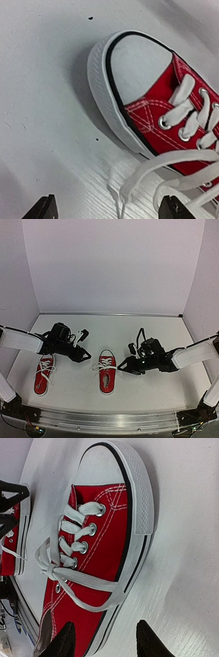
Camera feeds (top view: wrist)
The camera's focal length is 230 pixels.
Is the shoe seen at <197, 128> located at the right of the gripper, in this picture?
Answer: Yes
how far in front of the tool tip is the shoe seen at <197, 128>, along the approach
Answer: Around 6.5 cm
